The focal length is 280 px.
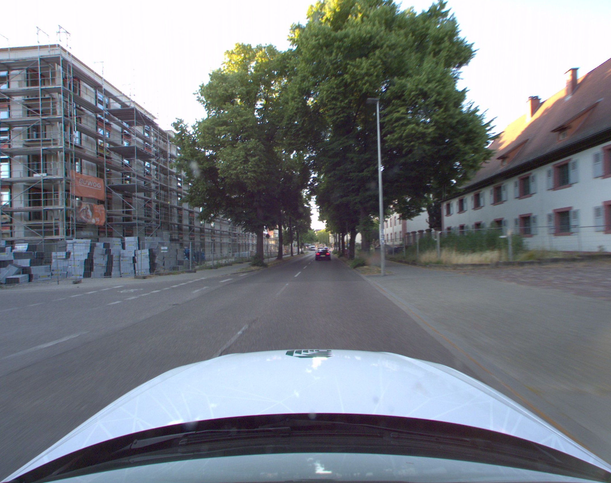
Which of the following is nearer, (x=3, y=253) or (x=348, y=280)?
(x=348, y=280)

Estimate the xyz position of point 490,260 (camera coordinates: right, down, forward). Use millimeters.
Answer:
(9068, 917, 13750)

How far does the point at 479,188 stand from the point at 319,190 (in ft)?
55.4

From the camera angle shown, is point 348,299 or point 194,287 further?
point 194,287

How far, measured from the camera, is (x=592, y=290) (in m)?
7.03

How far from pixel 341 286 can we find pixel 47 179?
70.0 feet

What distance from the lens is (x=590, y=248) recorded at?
16.0 m

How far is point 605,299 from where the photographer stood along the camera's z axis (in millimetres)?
6029

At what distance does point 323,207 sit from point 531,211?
22.8m

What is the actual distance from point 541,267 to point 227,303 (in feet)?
43.9

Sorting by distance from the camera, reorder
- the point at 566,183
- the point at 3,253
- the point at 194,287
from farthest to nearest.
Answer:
the point at 566,183 → the point at 3,253 → the point at 194,287

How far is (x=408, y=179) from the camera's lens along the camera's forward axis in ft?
58.2

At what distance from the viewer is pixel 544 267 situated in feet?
40.0

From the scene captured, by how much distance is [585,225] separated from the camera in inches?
637

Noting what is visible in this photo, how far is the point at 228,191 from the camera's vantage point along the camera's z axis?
2266 centimetres

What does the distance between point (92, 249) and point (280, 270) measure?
40.0 ft

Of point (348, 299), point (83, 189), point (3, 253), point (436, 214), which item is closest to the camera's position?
point (348, 299)

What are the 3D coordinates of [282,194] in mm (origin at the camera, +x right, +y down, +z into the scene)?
(-2875, -5734, 34560)

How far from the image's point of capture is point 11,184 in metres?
19.6

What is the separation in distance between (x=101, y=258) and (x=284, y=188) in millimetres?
19335

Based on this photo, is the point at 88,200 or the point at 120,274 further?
the point at 88,200

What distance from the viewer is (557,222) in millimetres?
18191

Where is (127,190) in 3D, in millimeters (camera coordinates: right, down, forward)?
(-15303, -4362, 23965)
